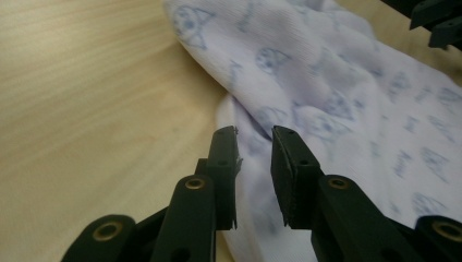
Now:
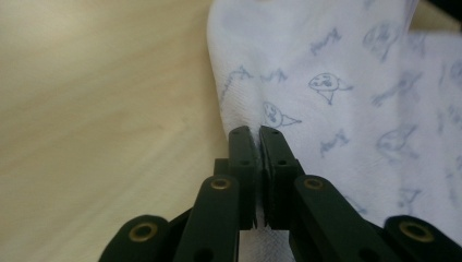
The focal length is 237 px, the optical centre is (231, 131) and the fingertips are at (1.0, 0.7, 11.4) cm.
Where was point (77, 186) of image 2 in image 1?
[75, 193]
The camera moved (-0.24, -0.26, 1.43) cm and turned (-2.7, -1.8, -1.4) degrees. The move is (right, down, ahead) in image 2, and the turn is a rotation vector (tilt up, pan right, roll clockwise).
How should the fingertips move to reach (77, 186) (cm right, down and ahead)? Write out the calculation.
In image 1: (75, 193)
Lens distortion: small
Without the rotation = (75, 193) rotated by (2.7, 1.8, 1.4) degrees = (86, 177)
Parallax in x = 86 - 77 = 9 px, too small to triangulate
Depth: about 12.0 cm
Right of the camera = (x - centre x) * depth / focal length = (77 - 231) * 12.0 / 237 = -7.8 cm
Down from the camera = (y - centre y) * depth / focal length = (186 - 131) * 12.0 / 237 = 2.8 cm
From the fingertips = (right, down, depth) - fingertips = (-7.8, 2.8, 12.0) - (1.0, 0.7, 11.4) = (-8.8, 2.1, 0.6) cm
Between the fingers? no
